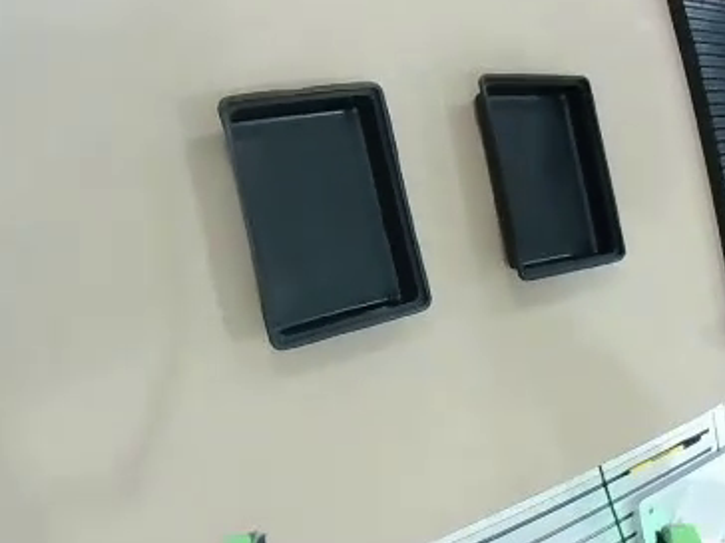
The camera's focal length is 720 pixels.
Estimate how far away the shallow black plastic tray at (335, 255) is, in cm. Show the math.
Physical size ≈ 19.1 cm
Edge pixels: (298, 90), (352, 331)
Size in pixels = sqrt((352 - 298)^2 + (331 - 90)^2) = 247 px
Distance from the camera = focal length * physical size / size in pixels = 720 * 19.1 / 247 = 55.7 cm
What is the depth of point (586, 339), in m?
0.706
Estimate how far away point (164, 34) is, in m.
0.486
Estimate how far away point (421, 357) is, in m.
0.603
